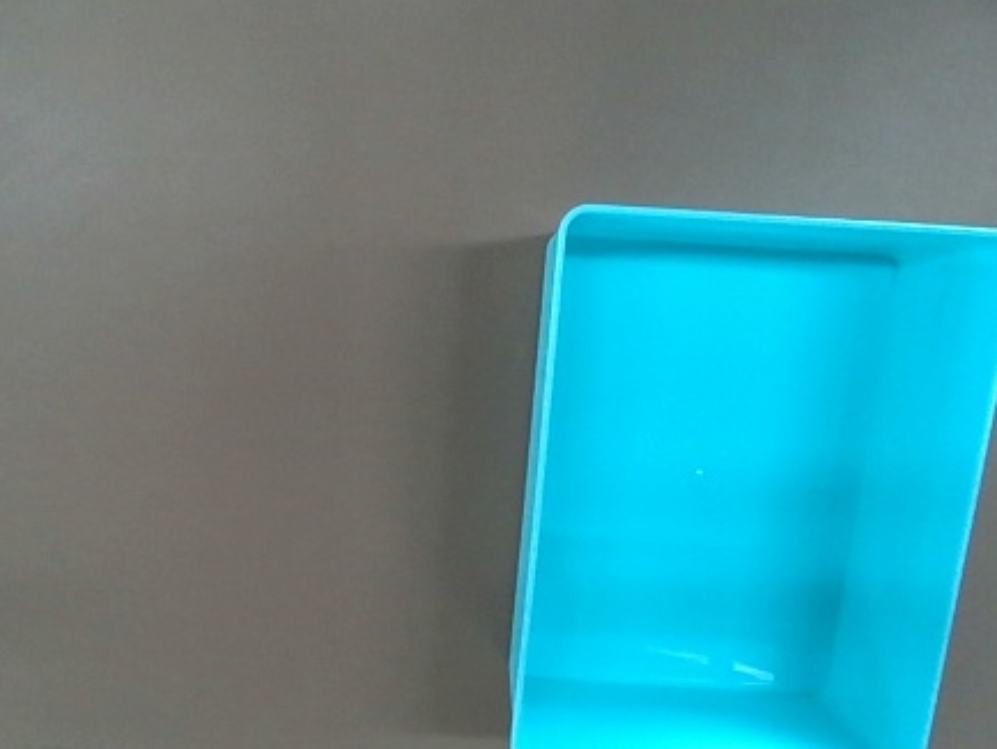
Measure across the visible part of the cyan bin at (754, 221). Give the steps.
Actual span ≈ 24.9 cm
Edges: (527, 478), (974, 518)
Span in the image = √((974 - 527)² + (518 - 478)²) = 449 px
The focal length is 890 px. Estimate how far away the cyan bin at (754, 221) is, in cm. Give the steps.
Depth = focal length · actual span / span in the image = 890 · 24.9 / 449 = 49.4 cm
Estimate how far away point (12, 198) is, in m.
0.554
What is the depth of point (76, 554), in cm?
60.2
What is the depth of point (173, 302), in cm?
56.6
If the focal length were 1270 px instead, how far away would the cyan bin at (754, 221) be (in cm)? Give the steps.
Depth = focal length · actual span / span in the image = 1270 · 24.9 / 449 = 70.4 cm
